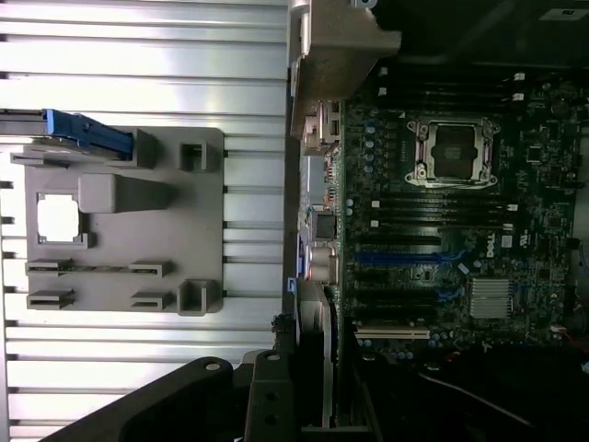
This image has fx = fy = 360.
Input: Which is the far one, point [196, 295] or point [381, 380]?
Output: Point [196, 295].
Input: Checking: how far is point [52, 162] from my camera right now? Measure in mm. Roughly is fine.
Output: Roughly 371 mm from the viewpoint.
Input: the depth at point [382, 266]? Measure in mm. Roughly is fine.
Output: Maybe 398 mm.
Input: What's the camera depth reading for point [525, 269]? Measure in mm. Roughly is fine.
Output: That's 402 mm.
